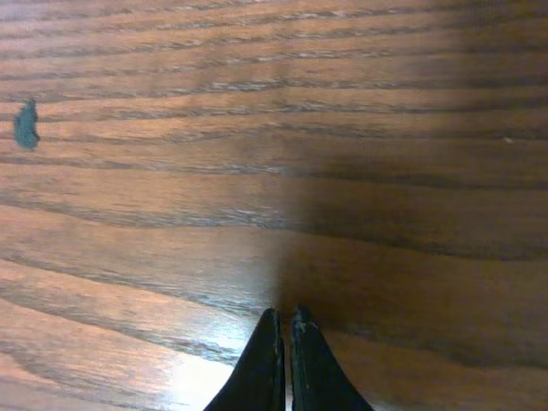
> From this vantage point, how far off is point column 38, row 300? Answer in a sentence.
The z-distance from the camera to point column 38, row 300 is 119 mm.
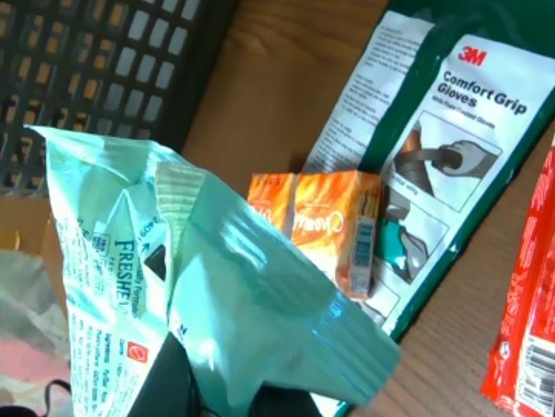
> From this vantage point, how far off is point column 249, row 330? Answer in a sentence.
The z-distance from the camera to point column 249, row 330 is 79 mm.
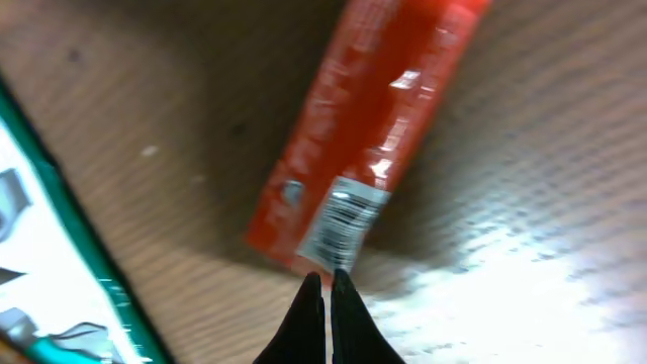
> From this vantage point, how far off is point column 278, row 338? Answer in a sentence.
The z-distance from the camera to point column 278, row 338 is 60 mm.
